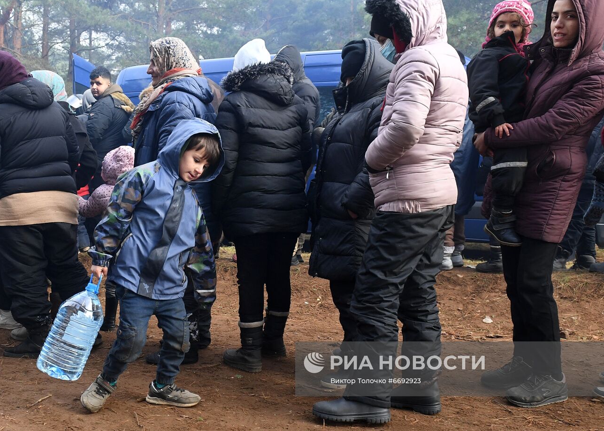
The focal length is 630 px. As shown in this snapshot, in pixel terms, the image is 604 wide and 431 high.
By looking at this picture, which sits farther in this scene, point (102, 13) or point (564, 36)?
point (102, 13)

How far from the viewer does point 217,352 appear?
4724 mm

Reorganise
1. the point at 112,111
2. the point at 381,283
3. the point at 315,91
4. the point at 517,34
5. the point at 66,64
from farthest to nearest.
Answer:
1. the point at 66,64
2. the point at 112,111
3. the point at 315,91
4. the point at 517,34
5. the point at 381,283

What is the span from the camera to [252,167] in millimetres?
4221

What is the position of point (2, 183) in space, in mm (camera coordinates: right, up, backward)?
(-2152, 229, -4522)

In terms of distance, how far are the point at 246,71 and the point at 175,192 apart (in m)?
1.13

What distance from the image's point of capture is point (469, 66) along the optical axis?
13.1 ft

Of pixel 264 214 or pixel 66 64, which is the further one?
pixel 66 64

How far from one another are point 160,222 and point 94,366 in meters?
1.49

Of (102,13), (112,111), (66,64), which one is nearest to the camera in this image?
(112,111)

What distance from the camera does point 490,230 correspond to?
3.83 m

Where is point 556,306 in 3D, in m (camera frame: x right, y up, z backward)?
(1.48, -0.53, -3.71)

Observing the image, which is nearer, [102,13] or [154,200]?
[154,200]

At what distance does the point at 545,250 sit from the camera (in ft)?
12.1

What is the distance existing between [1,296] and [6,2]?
64.1ft

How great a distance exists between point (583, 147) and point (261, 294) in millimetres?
2228

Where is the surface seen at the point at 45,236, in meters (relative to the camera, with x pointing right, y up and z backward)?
(-1.90, -0.15, -4.66)

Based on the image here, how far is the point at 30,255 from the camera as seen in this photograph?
4540 mm

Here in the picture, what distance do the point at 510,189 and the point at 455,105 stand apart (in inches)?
26.5

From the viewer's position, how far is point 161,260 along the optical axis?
11.3 ft

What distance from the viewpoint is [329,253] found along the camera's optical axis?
3.86 meters

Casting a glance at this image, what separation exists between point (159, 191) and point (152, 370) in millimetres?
1441

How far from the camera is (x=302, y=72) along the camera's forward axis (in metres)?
5.98
